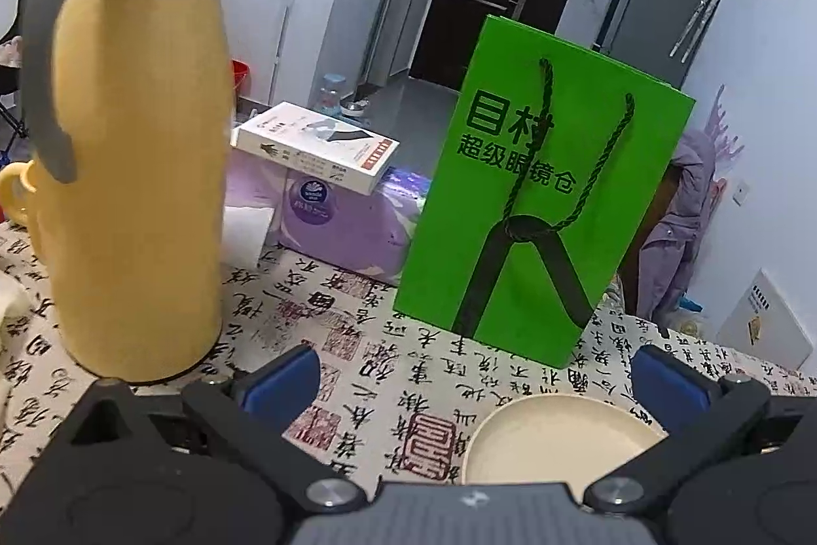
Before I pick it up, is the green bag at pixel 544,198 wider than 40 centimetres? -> no
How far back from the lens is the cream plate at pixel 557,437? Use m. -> approximately 0.364 metres
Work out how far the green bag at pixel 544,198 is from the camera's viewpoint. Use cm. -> approximately 38.2 centimetres
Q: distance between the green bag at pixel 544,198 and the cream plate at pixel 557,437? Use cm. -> approximately 19.2 centimetres
